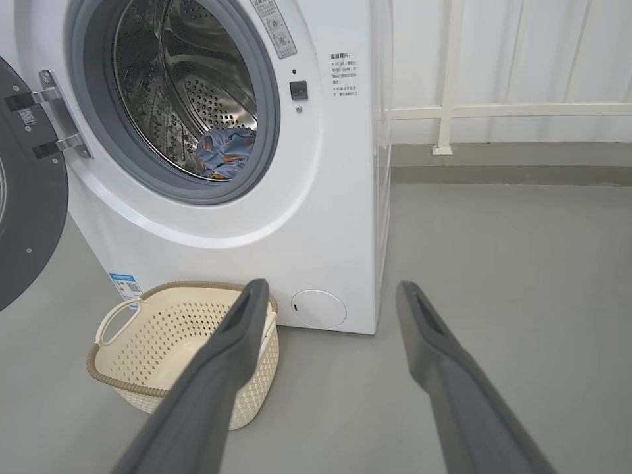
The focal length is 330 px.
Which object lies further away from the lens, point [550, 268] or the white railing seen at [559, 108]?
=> the white railing seen at [559, 108]
